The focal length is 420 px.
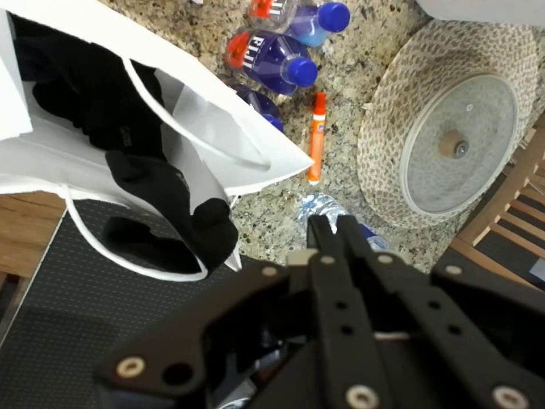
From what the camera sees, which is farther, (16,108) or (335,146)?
(335,146)

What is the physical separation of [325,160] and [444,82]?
22.3cm

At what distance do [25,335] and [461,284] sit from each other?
1.842m

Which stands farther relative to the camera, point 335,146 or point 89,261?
point 89,261

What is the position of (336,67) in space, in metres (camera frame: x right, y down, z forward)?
(0.084, -0.181, 0.553)

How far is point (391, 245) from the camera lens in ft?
2.514

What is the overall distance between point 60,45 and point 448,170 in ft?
1.988

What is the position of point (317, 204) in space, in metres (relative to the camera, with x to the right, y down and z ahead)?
(0.066, -0.001, 0.612)

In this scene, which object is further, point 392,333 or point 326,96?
point 326,96

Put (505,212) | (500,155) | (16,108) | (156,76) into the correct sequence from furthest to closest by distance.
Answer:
1. (505,212)
2. (500,155)
3. (156,76)
4. (16,108)

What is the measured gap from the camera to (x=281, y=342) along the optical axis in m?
0.128

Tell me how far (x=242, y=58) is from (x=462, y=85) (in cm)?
33.9

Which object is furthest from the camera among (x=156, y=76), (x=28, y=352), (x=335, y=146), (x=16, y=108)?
(x=28, y=352)

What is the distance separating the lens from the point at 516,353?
0.108 meters

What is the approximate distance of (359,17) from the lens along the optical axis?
21.11 inches

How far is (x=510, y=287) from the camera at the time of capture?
11.5 cm

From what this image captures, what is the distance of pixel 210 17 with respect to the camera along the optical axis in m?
0.563

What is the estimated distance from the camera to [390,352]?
0.301ft

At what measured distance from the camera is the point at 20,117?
0.225m

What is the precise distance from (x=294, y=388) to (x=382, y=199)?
63.9cm

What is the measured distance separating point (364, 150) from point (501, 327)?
53.7 centimetres

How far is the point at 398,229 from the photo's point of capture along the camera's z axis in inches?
29.81

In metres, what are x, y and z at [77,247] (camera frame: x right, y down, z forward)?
(-0.720, 0.158, 1.519)
